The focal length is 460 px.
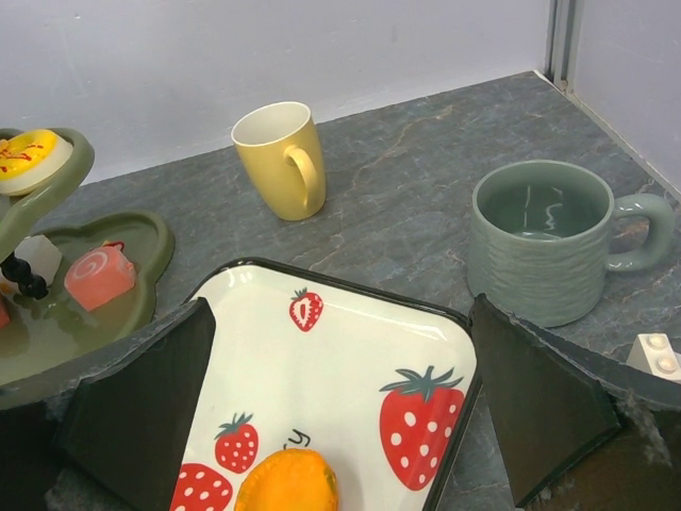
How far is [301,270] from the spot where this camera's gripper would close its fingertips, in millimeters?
269

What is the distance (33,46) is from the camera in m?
0.568

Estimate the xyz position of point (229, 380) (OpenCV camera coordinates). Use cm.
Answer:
(-8.7, 9.9, 36.2)

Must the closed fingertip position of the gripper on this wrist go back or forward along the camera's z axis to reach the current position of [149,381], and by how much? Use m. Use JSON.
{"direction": "back", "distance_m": 0.047}

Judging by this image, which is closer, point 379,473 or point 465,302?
point 379,473

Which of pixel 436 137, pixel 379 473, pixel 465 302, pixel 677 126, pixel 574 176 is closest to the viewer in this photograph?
pixel 379 473

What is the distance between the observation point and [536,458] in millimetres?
99

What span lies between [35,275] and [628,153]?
609 mm

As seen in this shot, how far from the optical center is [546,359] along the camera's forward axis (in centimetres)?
9.5

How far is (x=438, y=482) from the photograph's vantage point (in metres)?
0.261

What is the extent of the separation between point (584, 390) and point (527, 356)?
0.025m

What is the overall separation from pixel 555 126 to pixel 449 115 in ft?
0.418

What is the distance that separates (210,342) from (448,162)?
0.414 meters

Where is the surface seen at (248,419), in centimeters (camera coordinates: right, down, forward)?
(-6.7, 11.9, 33.3)

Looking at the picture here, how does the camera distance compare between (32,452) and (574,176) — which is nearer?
(32,452)

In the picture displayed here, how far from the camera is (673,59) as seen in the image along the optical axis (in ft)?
1.427

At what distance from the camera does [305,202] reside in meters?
0.463

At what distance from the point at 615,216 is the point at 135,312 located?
39.8 cm

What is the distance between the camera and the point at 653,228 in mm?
308

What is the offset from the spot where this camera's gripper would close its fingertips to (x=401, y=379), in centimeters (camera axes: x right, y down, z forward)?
(4.4, 7.1, 17.8)

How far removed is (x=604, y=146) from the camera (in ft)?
1.525

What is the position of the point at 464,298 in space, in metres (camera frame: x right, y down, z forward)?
(0.100, 0.035, 0.371)

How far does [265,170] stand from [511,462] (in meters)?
0.365

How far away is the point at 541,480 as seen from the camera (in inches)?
3.83

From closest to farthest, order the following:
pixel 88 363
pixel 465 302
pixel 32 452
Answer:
pixel 32 452 → pixel 88 363 → pixel 465 302

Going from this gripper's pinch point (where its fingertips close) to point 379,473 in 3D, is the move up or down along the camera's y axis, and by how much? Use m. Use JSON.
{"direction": "down", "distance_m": 0.119}

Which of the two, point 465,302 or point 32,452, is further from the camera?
point 465,302
